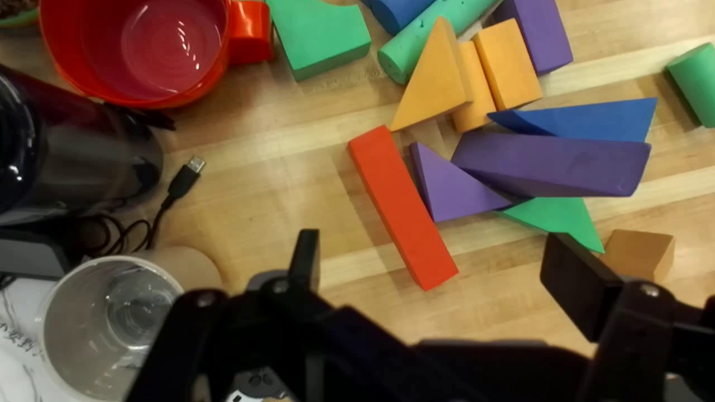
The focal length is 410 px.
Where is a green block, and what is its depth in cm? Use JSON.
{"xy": [321, 36], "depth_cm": 35.7}
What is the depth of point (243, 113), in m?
0.391
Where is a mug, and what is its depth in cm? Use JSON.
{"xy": [78, 340], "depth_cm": 29.1}
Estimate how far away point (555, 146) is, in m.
0.314
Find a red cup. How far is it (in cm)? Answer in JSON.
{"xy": [167, 50], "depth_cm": 37.6}
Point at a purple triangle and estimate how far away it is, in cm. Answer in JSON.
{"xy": [461, 192], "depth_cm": 36.7}
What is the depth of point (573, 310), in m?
0.138
